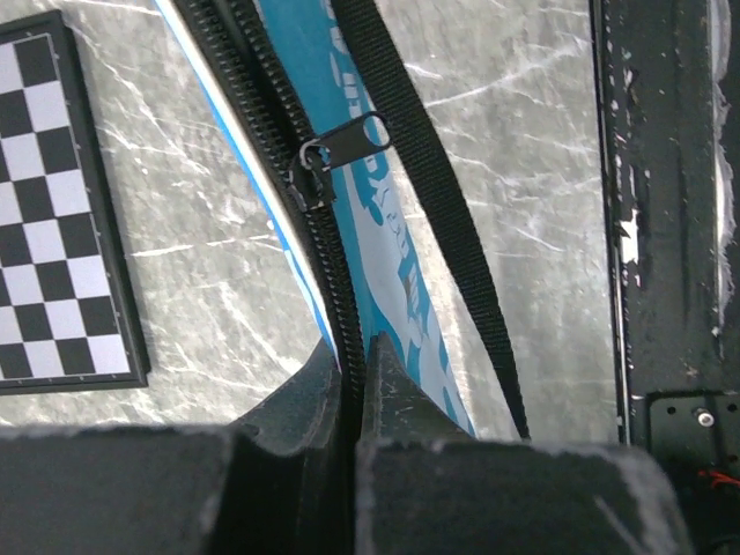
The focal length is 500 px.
(1) Need depth of the surface at (x=444, y=315) from the camera. (in cm)
Solution: 39.2 centimetres
(2) Between the surface at (x=554, y=38) and the surface at (x=350, y=308), what's closest to the camera?
Solution: the surface at (x=350, y=308)
(3) Farther one, the surface at (x=118, y=380) or the surface at (x=384, y=378)?
Solution: the surface at (x=118, y=380)
(4) What's the depth of the surface at (x=194, y=288) in this frame? (in cm)
Solution: 44.1 centimetres
(5) If I'm looking through this camera, how far away is the surface at (x=713, y=527)? (in cm)
Solution: 32.5 centimetres
(6) Could you work out the distance between the surface at (x=384, y=378) and the surface at (x=554, y=38)? (in cm)
Solution: 32.4 centimetres
